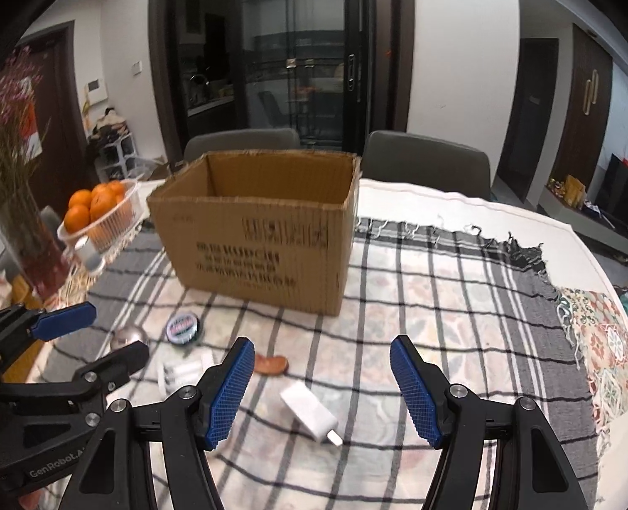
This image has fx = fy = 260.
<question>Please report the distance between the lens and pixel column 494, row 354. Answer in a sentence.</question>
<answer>It's roughly 245 mm from the lens.</answer>
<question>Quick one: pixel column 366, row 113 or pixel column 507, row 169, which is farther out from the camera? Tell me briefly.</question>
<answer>Probably pixel column 507, row 169.</answer>
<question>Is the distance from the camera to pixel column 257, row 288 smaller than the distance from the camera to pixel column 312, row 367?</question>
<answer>No.</answer>
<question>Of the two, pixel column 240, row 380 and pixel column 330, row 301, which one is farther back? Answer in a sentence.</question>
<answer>The farther one is pixel column 330, row 301.</answer>
